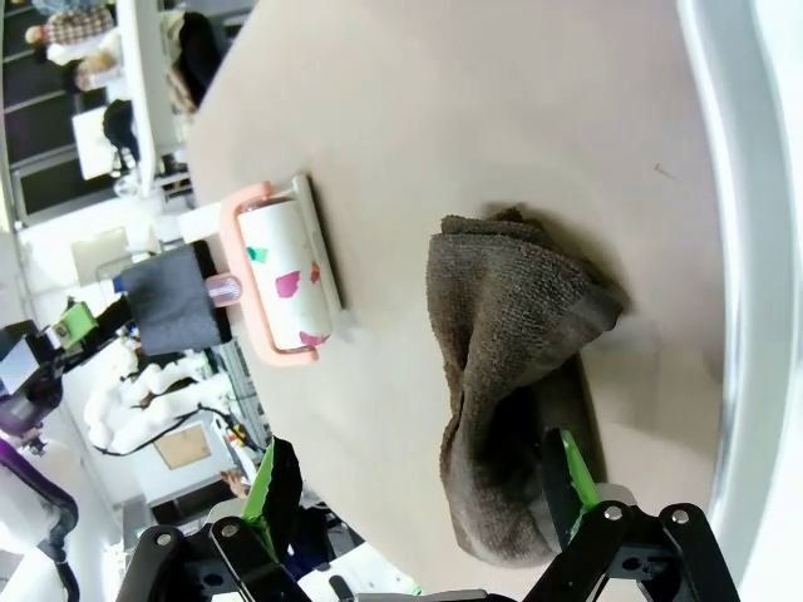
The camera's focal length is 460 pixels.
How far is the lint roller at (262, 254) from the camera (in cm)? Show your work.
Real size ≈ 13.1 cm
Opposite edges: (245, 189), (292, 364)
Apparent size = sqrt((292 - 245)^2 + (364 - 189)^2) = 181 px
Depth = focal length * real size / apparent size = 460 * 13.1 / 181 = 33.3 cm
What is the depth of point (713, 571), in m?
0.06
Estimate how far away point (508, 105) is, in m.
0.16
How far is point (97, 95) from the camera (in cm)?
407.4
